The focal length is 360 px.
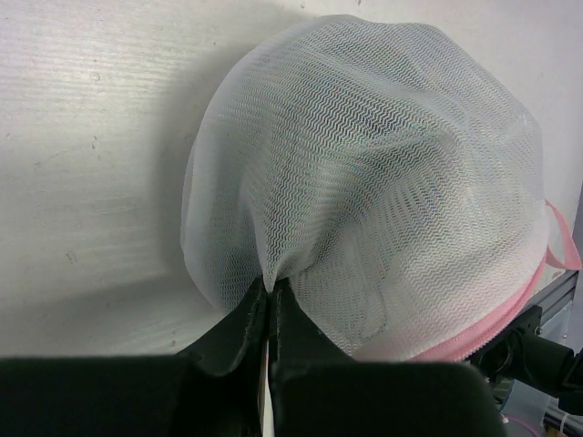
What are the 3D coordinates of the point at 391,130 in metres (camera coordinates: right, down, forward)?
(0.030, -0.029, 0.115)

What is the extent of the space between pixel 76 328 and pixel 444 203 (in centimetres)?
14.8

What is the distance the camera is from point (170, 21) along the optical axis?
14.4 cm

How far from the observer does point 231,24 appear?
160mm

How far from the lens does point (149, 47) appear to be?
0.141 metres

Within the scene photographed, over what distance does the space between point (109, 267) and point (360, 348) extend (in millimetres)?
105

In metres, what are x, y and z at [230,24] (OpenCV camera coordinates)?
(-0.031, -0.089, 0.159)

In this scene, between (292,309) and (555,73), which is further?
(555,73)

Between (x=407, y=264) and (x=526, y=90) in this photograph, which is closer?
(x=407, y=264)

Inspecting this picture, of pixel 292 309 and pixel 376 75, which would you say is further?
pixel 376 75

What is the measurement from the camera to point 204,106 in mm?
160

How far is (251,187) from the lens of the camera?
0.124 meters

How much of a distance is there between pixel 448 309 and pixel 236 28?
0.484 feet

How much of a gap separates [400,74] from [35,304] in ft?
0.521

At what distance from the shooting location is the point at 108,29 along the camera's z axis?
0.430 ft

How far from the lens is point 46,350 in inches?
5.42

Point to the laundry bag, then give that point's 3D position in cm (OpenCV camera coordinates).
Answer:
(364, 182), at (2.2, -1.3, 11.9)

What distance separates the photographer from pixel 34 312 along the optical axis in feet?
0.435
